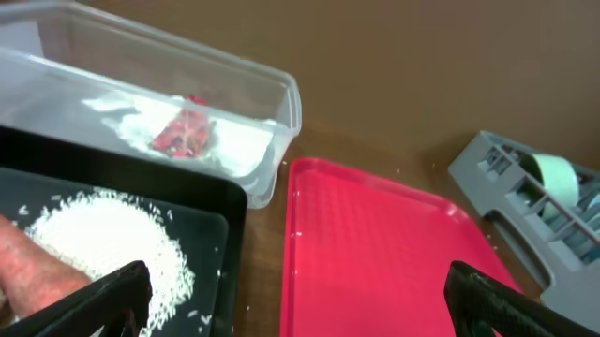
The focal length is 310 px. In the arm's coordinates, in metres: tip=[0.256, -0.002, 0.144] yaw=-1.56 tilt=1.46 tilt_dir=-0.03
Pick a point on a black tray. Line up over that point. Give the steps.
Black tray: at (42, 160)
Going straight down, the gripper lands: below the image
Error right in the image ≈ -0.199 m
Error up in the image ≈ 0.173 m
Image right, in the arm's axes = (cos(yaw), sin(yaw)) = (cos(-1.56), sin(-1.56)) = (0.011, -1.000)
Image up, in the arm's axes = (-sin(yaw), cos(yaw)) = (1.000, 0.011)
Move = error right × image right + error up × image up = -0.199 × (0.011, -1.000) + 0.173 × (1.000, 0.011) = (0.171, 0.201) m
Target = tip + move = (0.256, -0.002) + (0.171, 0.201) = (0.427, 0.199) m
Length of the move = √(0.171² + 0.201²) = 0.264 m
Already lined up (within 0.02 m)? 0.264 ≥ 0.02, so no
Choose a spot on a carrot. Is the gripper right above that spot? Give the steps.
Carrot: at (38, 280)
Going straight down, the gripper lands: below the image
Error right in the image ≈ -0.121 m
Error up in the image ≈ 0.054 m
Image right, in the arm's axes = (cos(yaw), sin(yaw)) = (cos(-1.56), sin(-1.56)) = (0.011, -1.000)
Image up, in the arm's axes = (-sin(yaw), cos(yaw)) = (1.000, 0.011)
Move = error right × image right + error up × image up = -0.121 × (0.011, -1.000) + 0.054 × (1.000, 0.011) = (0.053, 0.122) m
Target = tip + move = (0.256, -0.002) + (0.053, 0.122) = (0.309, 0.120) m
Length of the move = √(0.053² + 0.122²) = 0.133 m
Lined up (within 0.02 m)? 0.133 ≥ 0.02, so no
